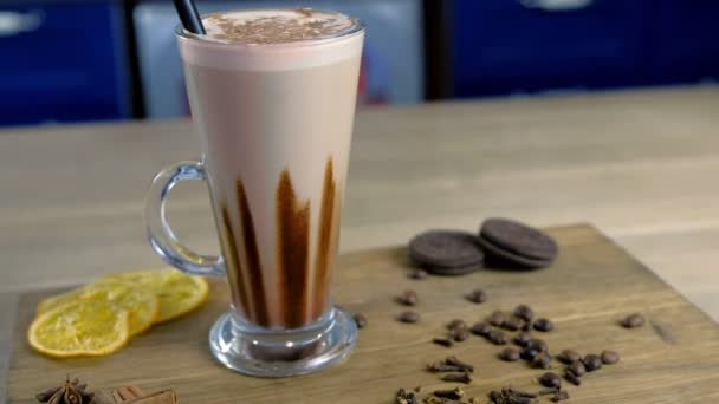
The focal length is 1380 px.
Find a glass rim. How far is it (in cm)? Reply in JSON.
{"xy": [293, 44], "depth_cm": 55.7}
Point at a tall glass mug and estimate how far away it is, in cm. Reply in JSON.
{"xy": [270, 187], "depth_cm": 58.7}
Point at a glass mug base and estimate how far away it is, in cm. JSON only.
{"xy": [283, 345], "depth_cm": 61.3}
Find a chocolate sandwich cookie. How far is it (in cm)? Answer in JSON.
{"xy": [517, 243], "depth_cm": 68.8}
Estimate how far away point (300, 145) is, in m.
0.58
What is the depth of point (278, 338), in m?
0.62
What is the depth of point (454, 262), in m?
0.68
